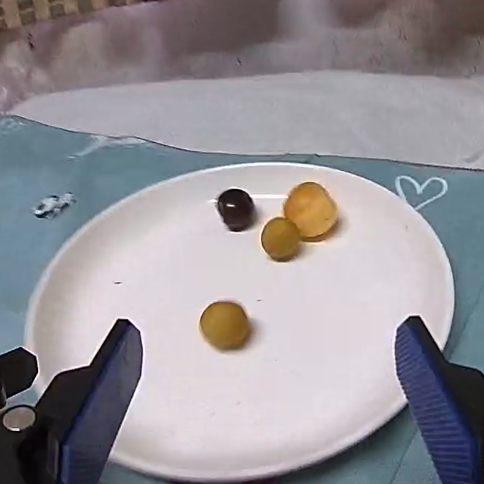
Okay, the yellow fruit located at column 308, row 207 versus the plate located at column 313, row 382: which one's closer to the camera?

the plate

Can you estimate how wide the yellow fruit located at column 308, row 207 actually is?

~3.1 cm

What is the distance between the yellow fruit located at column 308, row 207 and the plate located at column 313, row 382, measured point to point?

~12.5 cm

